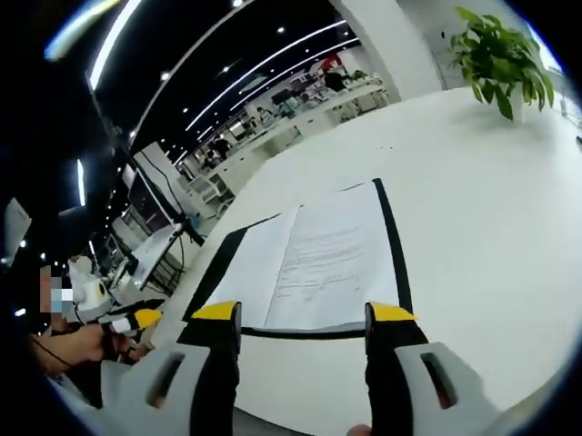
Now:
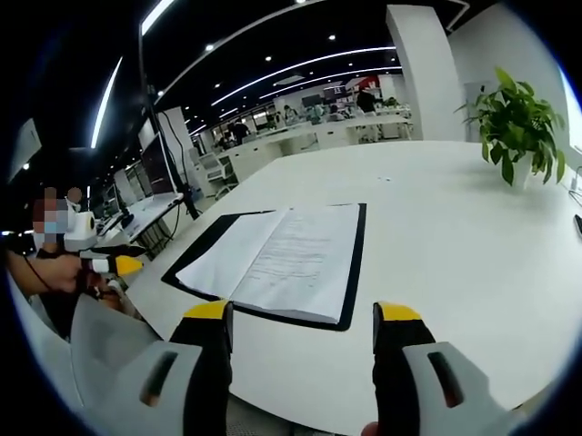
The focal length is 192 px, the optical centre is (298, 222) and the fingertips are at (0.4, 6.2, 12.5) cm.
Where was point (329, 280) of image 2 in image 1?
[375, 276]
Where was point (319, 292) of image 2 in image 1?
[368, 293]
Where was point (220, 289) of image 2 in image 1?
[249, 319]
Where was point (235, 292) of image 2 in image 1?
[268, 319]
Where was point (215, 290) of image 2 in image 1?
[244, 321]
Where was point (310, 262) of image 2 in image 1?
[344, 260]
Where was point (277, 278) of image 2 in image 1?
[312, 289]
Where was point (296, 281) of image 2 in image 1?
[335, 287]
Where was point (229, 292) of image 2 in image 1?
[261, 321]
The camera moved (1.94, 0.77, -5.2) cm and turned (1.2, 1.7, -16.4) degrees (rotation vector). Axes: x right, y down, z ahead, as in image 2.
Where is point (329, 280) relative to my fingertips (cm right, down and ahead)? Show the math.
Match in image 1: (375, 276)
Lens distortion: too large to triangulate
Estimated depth ≈ 27.1 cm
Right of the camera ≈ 4.6 cm
Down from the camera ≈ 8.6 cm
From the fingertips = (right, down, depth) - fingertips = (4.6, 8.6, 27.1) - (0.4, 6.2, 12.5) = (4.2, 2.4, 14.6) cm
Is that point where the fingertips would close? no
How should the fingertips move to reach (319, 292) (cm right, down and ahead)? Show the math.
Match in image 1: (368, 293)
Lens distortion: too large to triangulate
Estimated depth ≈ 25.8 cm
Right of the camera ≈ 3.0 cm
Down from the camera ≈ 9.9 cm
From the fingertips = (right, down, depth) - fingertips = (3.0, 9.9, 25.8) - (0.4, 6.2, 12.5) = (2.6, 3.7, 13.3) cm
Is that point where the fingertips would close? no
